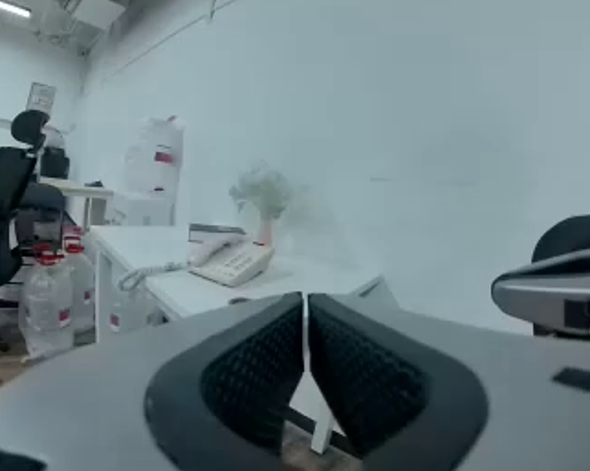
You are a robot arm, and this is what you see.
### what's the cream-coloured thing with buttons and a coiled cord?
a desk telephone

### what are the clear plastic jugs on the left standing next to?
they're on the floor next to the white desk.

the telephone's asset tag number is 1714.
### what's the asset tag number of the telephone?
the telephone's asset tag number is 1714.

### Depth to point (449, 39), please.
0.652 m

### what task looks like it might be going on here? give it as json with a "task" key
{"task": "approaching the desk with a closed gripper, possibly to handle the telephone"}

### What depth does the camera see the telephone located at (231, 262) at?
0.730 m

